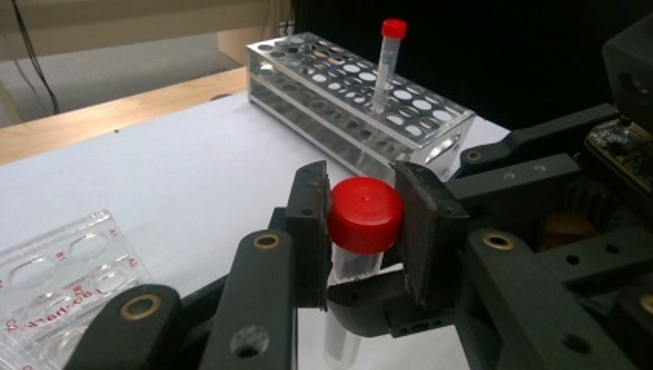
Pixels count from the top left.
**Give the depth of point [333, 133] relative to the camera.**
14 in.

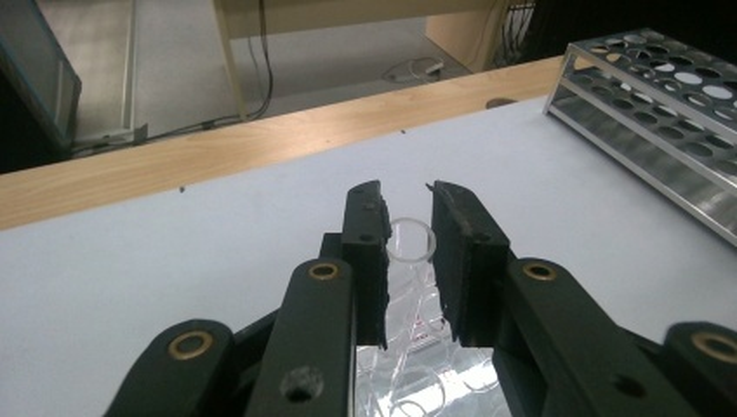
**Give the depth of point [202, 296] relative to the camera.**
9 in.

